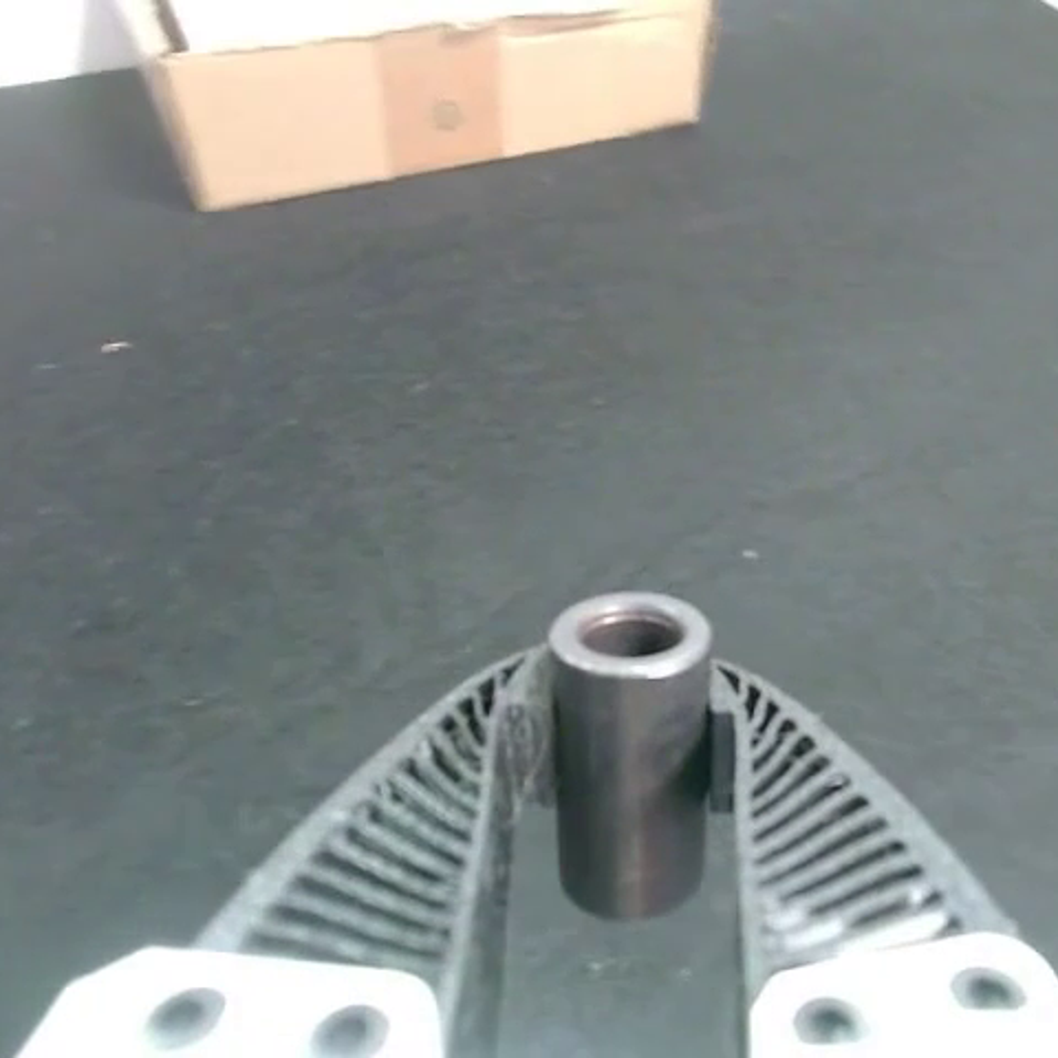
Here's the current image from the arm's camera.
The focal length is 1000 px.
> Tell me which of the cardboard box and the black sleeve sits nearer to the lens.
the black sleeve
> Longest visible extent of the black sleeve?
4.1 centimetres
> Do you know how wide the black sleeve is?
1.9 centimetres
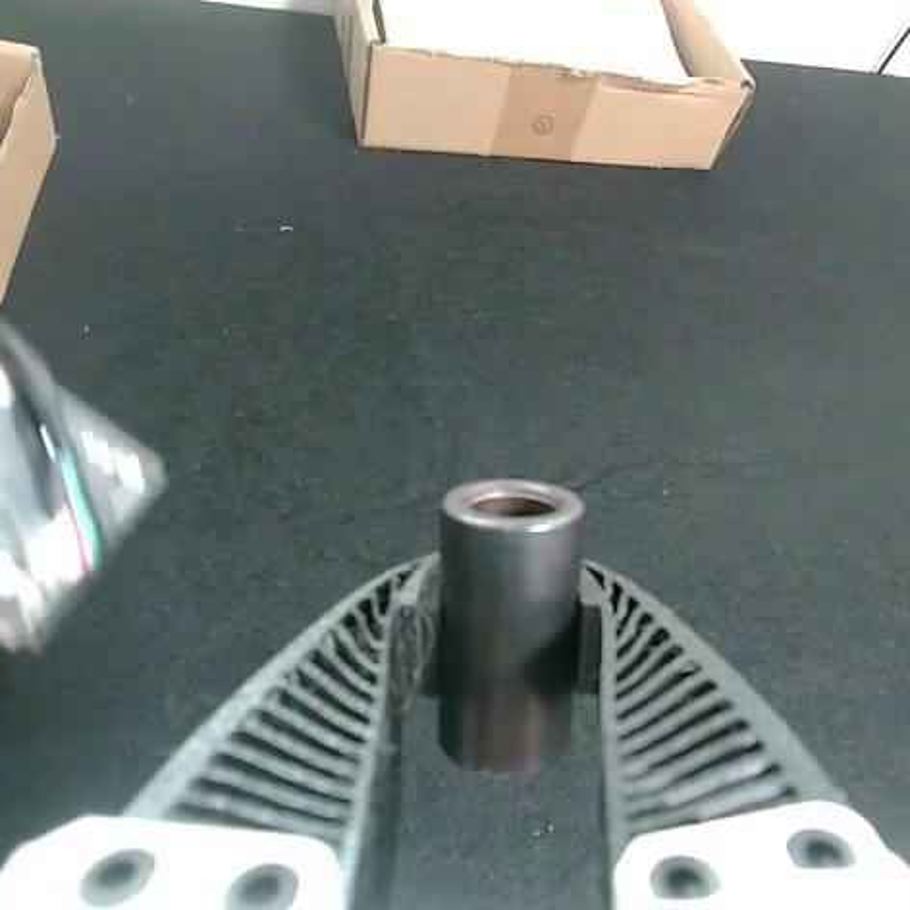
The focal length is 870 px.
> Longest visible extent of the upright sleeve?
4.1 centimetres
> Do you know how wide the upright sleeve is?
1.9 centimetres
